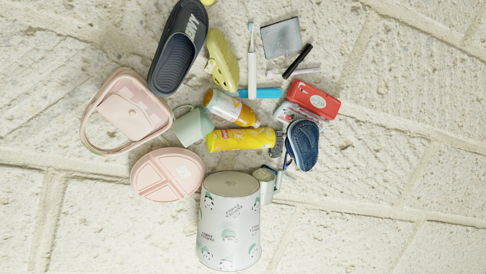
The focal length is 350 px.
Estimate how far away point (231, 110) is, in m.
1.01
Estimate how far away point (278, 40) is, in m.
1.01
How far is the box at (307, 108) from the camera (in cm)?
114.2
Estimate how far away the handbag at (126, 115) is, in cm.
92.4
